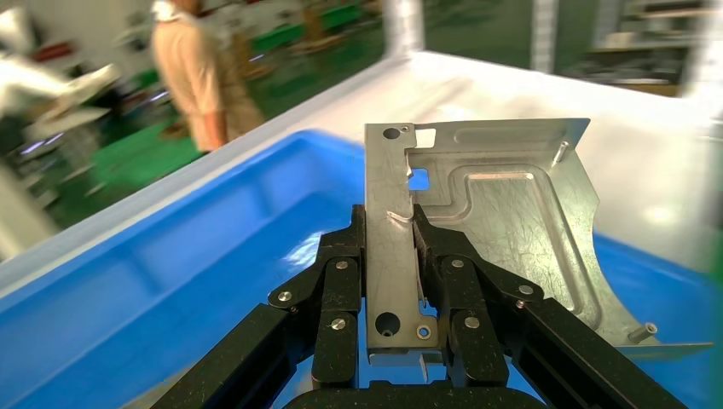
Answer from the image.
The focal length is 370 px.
**Question:** Please give distance of the blue bin seen at (x=153, y=281) from the surface at (x=324, y=212). [cm]
**Answer:** about 16.3 cm

**Question:** How much distance separates the camera from the blue bin seen at (x=153, y=281) in cm?
**Answer:** about 30.8 cm

**Question:** camera to the surface at (x=324, y=212) distance pls
[cm]
**Answer:** about 37.9 cm

**Question:** Which of the surface at (x=669, y=115) and the surface at (x=240, y=201) is at the front, depth-wise?
**Answer:** the surface at (x=240, y=201)

